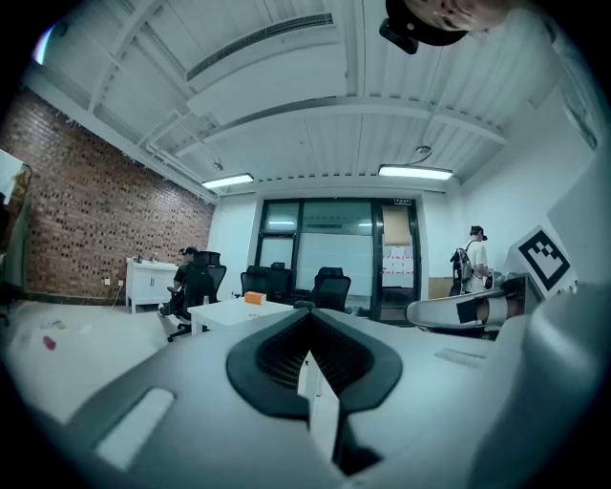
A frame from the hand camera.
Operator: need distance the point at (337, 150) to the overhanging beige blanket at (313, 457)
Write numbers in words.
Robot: Not in frame
Operator: Where in the image can you see any table?
Robot: (234, 312)
Operator: What is the direct line distance between the point at (192, 209) and the point at (221, 276)? Write numbers in words.
Robot: Two hundred twenty-five centimetres
